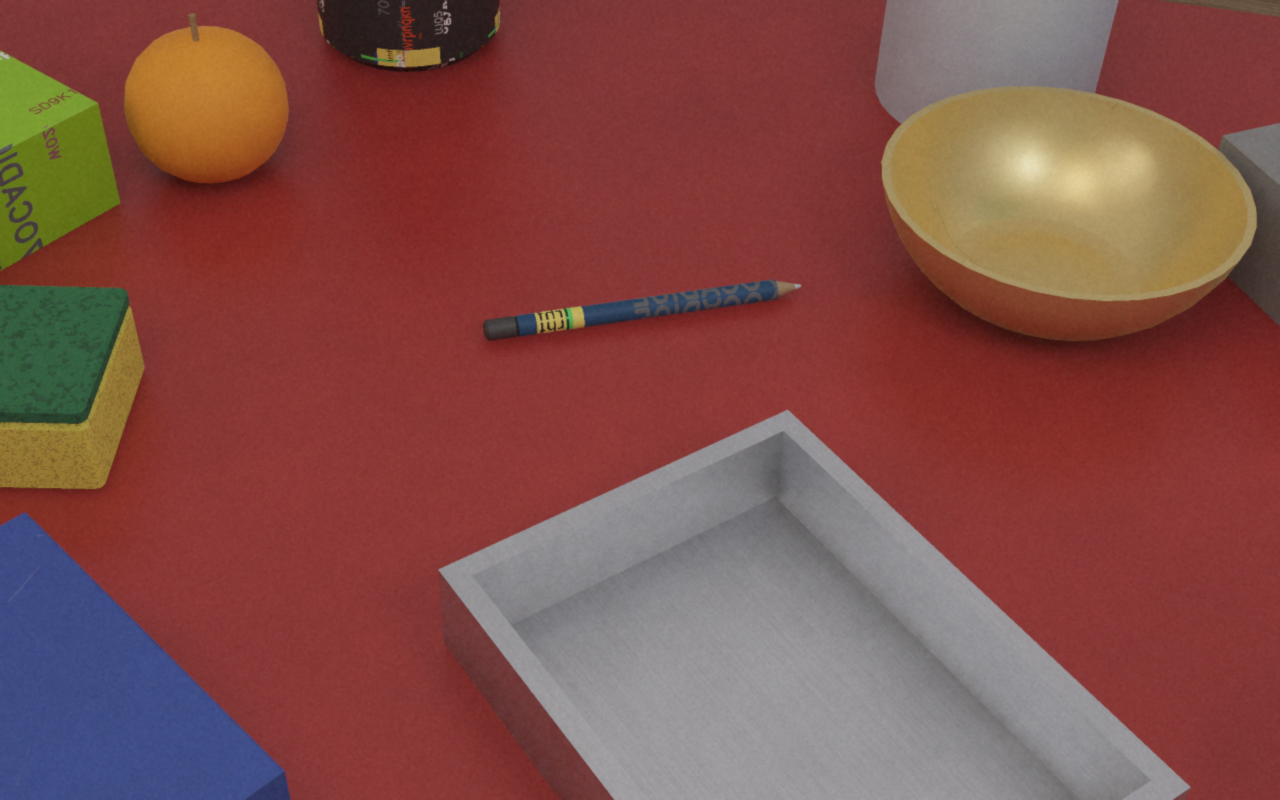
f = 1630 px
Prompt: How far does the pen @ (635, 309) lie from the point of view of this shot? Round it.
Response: approximately 23 inches

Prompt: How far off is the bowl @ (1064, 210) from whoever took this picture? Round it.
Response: approximately 24 inches

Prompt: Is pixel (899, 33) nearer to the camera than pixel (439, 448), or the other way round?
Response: pixel (439, 448)

